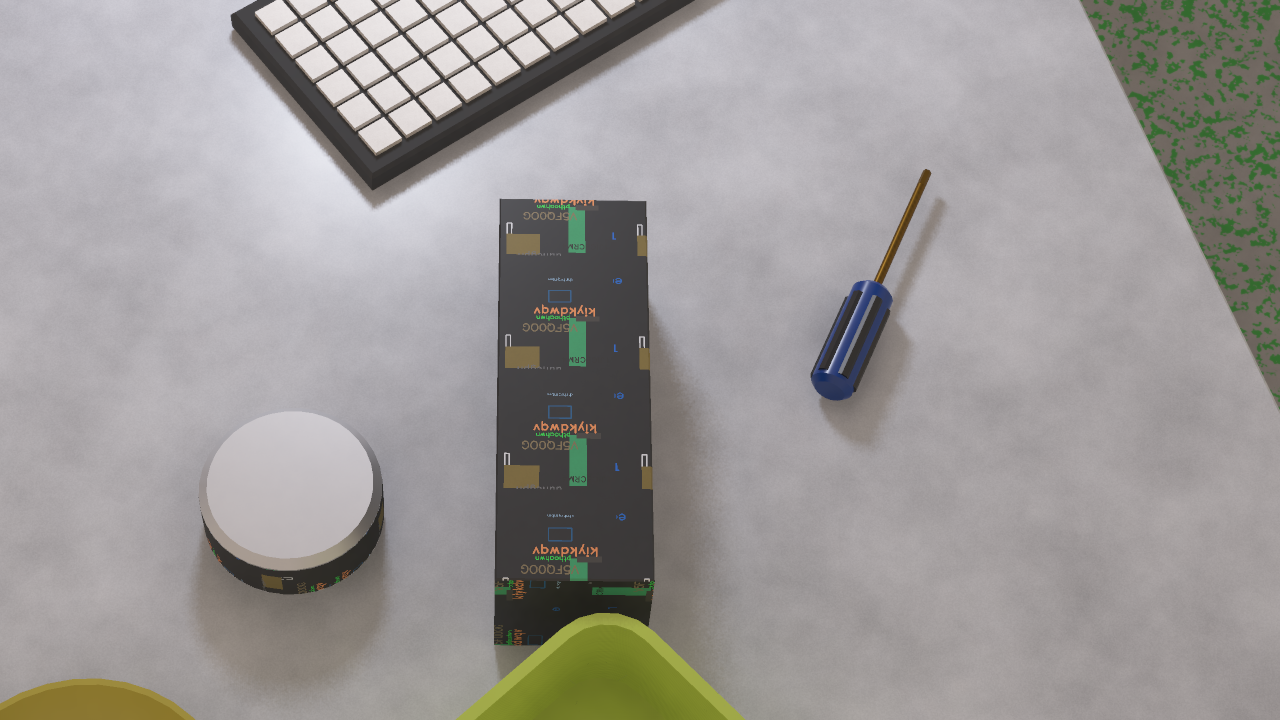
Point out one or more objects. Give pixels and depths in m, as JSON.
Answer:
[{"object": "screwdriver", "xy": [860, 322], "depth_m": 1.249}, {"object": "can", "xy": [292, 501], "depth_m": 1.169}]

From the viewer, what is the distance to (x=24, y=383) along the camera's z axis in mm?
1232

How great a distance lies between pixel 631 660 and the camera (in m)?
1.14

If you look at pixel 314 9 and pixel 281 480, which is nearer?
pixel 281 480

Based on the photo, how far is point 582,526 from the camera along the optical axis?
1129mm

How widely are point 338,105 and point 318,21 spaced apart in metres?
0.05

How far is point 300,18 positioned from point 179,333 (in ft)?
0.64

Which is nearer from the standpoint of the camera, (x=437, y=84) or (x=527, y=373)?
(x=527, y=373)

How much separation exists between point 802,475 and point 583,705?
0.533 ft

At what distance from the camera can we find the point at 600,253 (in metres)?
1.20

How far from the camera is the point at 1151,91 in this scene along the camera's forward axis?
8.301 ft

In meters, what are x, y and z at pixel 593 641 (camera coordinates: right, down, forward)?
(-0.021, 0.126, 1.130)

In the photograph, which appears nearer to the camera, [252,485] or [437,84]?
[252,485]

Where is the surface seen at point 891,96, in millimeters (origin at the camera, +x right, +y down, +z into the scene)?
(134, -141, 1348)

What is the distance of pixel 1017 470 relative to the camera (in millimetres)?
1238

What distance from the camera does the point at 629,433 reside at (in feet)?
3.79

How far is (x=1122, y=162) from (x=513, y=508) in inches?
16.09

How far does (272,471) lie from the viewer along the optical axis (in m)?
1.18
